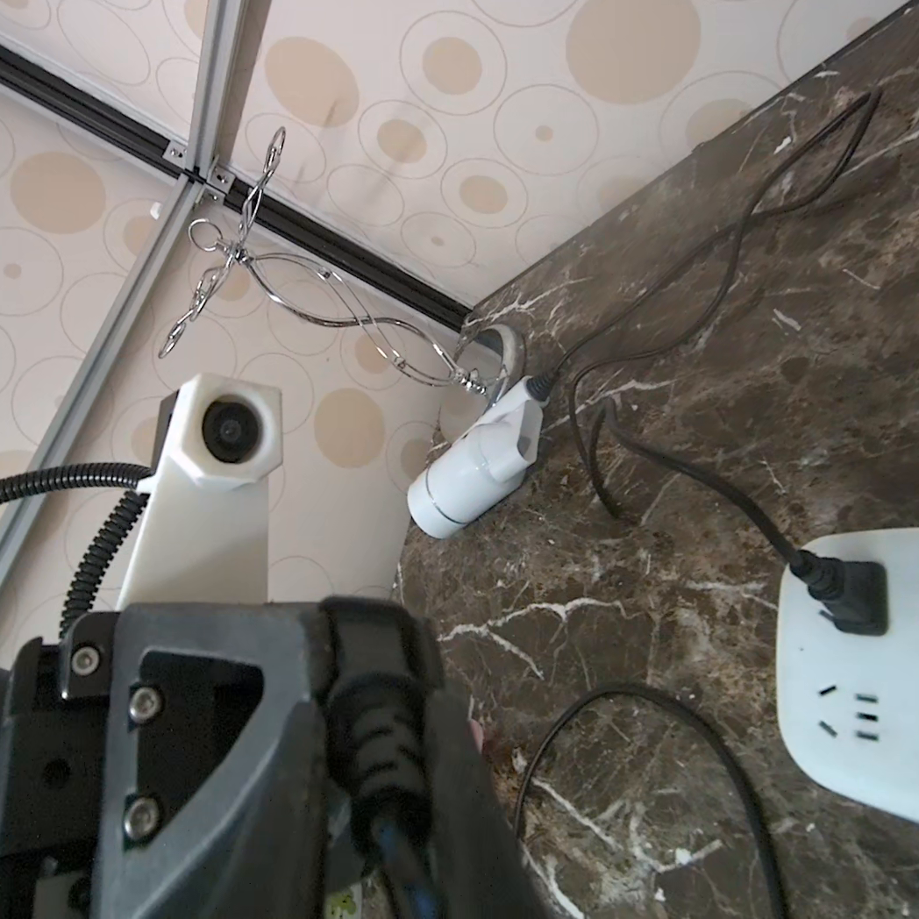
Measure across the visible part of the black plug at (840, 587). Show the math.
True span ≈ 2.6 cm
Endpoints: (834, 623), (845, 561)
Apparent span = √((845 - 834)² + (623 - 561)²) = 63 px
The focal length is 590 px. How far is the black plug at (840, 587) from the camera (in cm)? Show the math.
Depth = focal length · true span / apparent span = 590 · 2.6 / 63 = 24.3 cm
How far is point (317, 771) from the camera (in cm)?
7.8
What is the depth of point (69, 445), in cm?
68.6
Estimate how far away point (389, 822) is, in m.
0.071
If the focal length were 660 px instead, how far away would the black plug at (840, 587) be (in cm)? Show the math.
Depth = focal length · true span / apparent span = 660 · 2.6 / 63 = 27.2 cm
